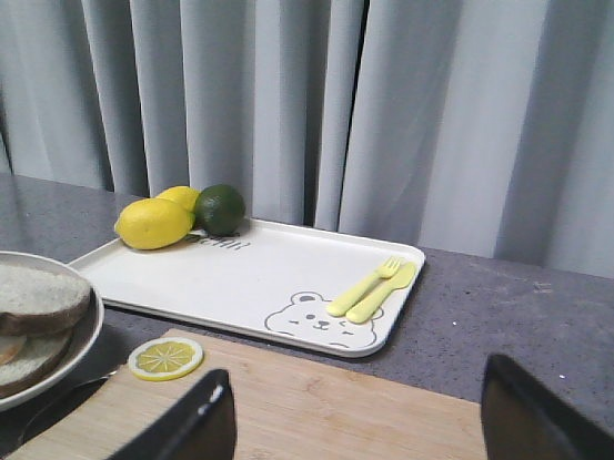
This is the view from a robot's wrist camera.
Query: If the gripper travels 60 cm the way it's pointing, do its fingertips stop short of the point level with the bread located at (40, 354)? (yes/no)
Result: no
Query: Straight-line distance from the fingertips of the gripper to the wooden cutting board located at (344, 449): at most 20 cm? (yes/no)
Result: no
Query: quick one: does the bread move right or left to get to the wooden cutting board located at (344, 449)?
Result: right
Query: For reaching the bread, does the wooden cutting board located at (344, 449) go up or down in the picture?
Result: up
